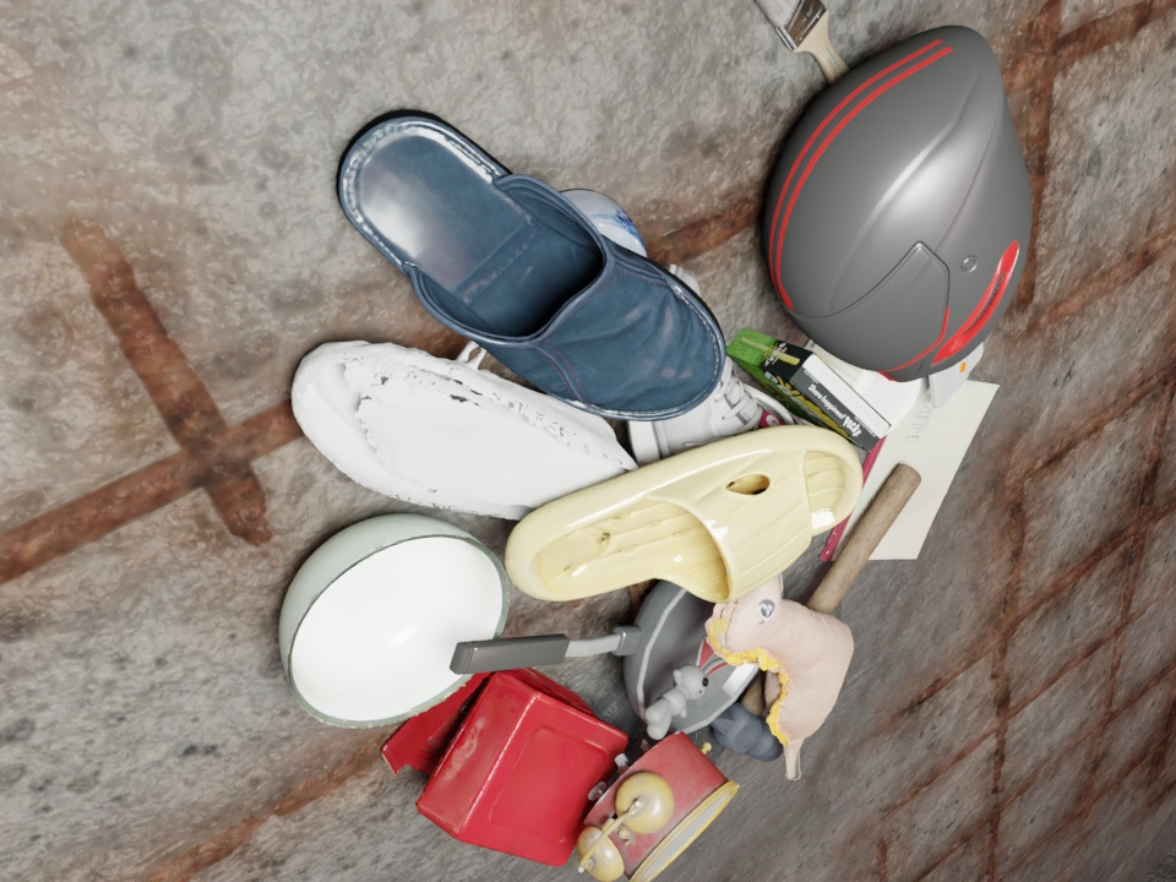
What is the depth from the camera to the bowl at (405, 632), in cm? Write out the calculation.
Opposite edges: (279, 619), (506, 619)
Physical size across the line of sight ≈ 15.3 cm
Size in the image = 506 - 279 = 227 px
Focal length ≈ 1120 px
Distance = focal length · physical size / size in the image = 1120 · 15.3 / 227 = 75.5 cm
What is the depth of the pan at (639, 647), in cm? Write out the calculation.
Opposite edges: (460, 643), (721, 715)
Physical size across the line of sight ≈ 21.4 cm
Size in the image = √((721 - 460)² + (715 - 643)²) = 271 px
Distance = focal length · physical size / size in the image = 1120 · 21.4 / 271 = 88.4 cm
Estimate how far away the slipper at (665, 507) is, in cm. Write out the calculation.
Opposite edges: (512, 581), (861, 466)
Physical size across the line of sight ≈ 25.0 cm
Size in the image = √((861 - 512)² + (581 - 466)²) = 367 px
Distance = focal length · physical size / size in the image = 1120 · 25.0 / 367 = 76.3 cm
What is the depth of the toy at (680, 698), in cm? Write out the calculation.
Opposite edges: (708, 669), (647, 737)
Physical size across the line of sight ≈ 7.4 cm
Size in the image = √((708 - 647)² + (737 - 669)²) = 91 px
Distance = focal length · physical size / size in the image = 1120 · 7.4 / 91 = 91.1 cm
